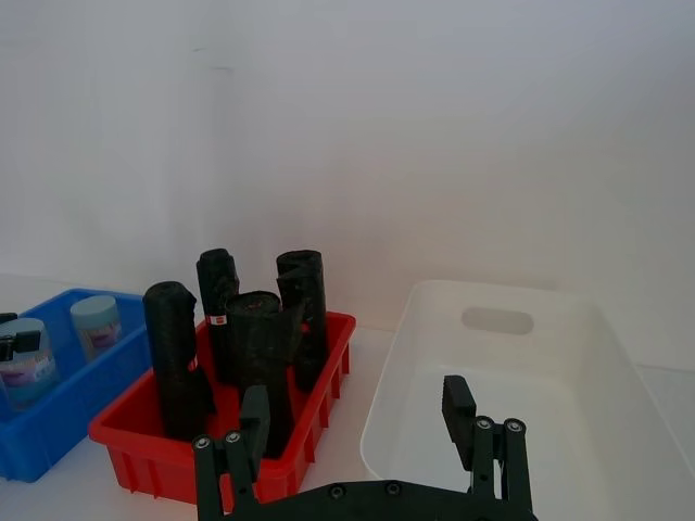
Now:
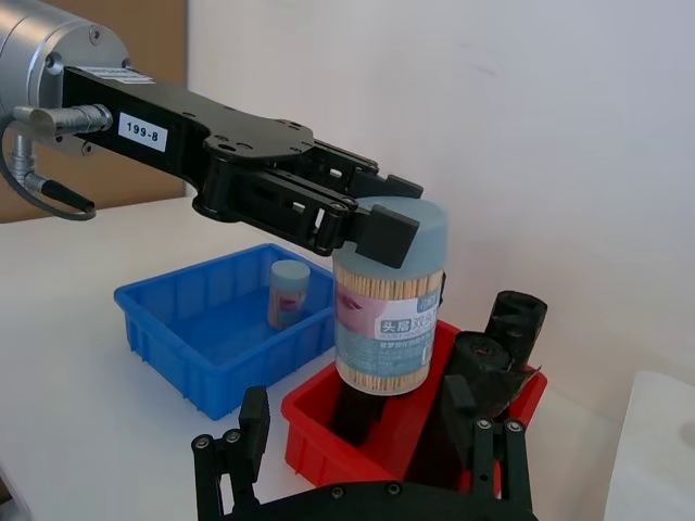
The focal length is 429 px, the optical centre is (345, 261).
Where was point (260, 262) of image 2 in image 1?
[66, 311]
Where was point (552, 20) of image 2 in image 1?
[256, 13]
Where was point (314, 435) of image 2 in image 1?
[127, 444]
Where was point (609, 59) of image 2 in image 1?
[311, 37]
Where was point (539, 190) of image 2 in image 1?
[302, 161]
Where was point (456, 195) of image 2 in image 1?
[239, 187]
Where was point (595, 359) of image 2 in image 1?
[398, 289]
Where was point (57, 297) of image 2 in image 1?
out of view
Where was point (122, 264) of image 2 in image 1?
out of view
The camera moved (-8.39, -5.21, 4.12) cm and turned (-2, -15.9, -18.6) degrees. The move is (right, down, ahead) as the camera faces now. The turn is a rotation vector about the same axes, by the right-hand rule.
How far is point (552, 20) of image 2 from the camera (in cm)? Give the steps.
Same point in image 1: (256, 13)
Lens distortion: small
With the camera's turn undone = (256, 13) rotated by (2, 15.9, 18.6) degrees = (462, -6)
Parallax in x = 462 - 552 = -90 px
Pixels from centre = 462 - 345 = 117 px
Depth = (focal length × move right - pixels from centre × move ahead) / parallax = (429 × (-8.39) - 117 × 4.12) / (-90) = (-3599.31 - 482.04) / (-90) = -4081.35 / (-90) = 45.3 cm
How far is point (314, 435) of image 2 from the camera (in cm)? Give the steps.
Same point in image 1: (127, 444)
Lens distortion: small
With the camera's turn undone = (127, 444) rotated by (2, 15.9, 18.6) degrees = (223, 357)
Parallax in x = 223 - 314 = -91 px
Pixels from centre = 223 - 345 = -122 px
Depth = (focal length × move right - pixels from centre × move ahead) / parallax = (429 × (-8.39) - (-122) × 4.12) / (-91) = (-3599.31 - (-502.64)) / (-91) = -3096.67 / (-91) = 34.0 cm
